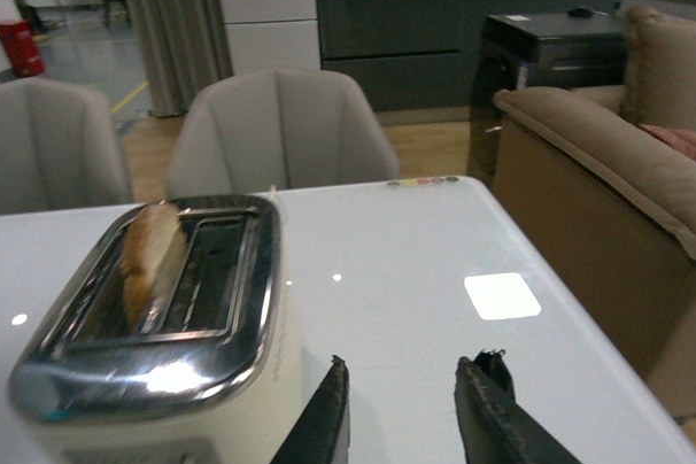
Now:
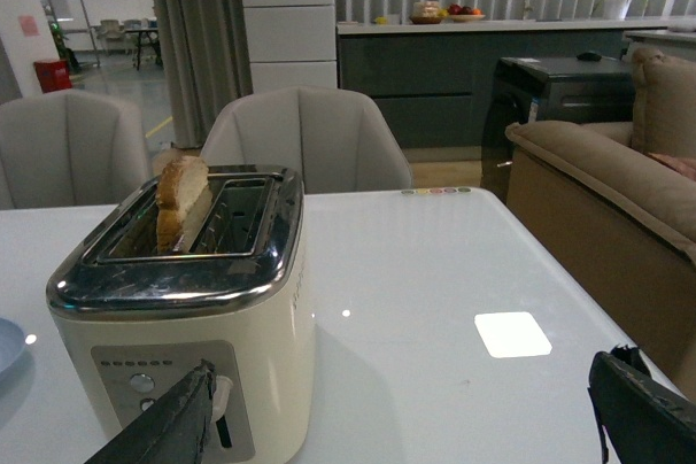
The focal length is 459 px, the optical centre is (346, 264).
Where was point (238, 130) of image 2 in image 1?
[215, 118]
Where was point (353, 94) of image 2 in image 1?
[334, 75]
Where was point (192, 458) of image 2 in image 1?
on the gripper
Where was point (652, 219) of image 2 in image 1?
[642, 198]
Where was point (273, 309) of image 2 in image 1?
[255, 394]
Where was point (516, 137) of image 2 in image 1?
[504, 105]
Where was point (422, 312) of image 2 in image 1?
[410, 329]
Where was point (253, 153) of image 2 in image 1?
[232, 143]
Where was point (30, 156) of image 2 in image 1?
out of view
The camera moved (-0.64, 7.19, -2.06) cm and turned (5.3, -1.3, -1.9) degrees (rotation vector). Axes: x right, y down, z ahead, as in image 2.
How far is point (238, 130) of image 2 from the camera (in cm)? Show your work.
Same point in image 1: (215, 118)
Lens distortion: small
Corrected for the turn = (215, 118) rotated by (-5.3, 1.3, 1.9) degrees = (233, 160)
Parallax in y = 160 − 130 = 30 px
Pixels from centre = 160 − 264 = -104 px
Depth = (focal length × move down − pixels from centre × move ahead) / parallax = (459 × 7.19 − (-104) × (-2.06)) / 30 = (3300.21 − 214.24) / 30 = 3085.97 / 30 = 102.9 cm
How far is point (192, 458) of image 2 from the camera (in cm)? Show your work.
Same point in image 1: it moves with the camera, so can't triangulate
Estimated depth ≈ 8.8 cm
